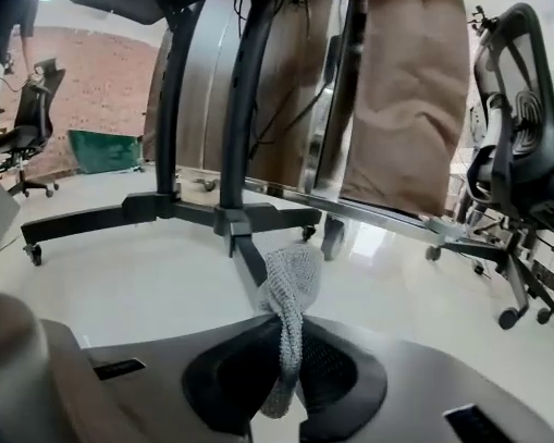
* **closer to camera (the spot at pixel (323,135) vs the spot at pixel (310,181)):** spot at pixel (323,135)
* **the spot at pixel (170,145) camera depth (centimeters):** 36
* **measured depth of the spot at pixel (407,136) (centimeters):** 28
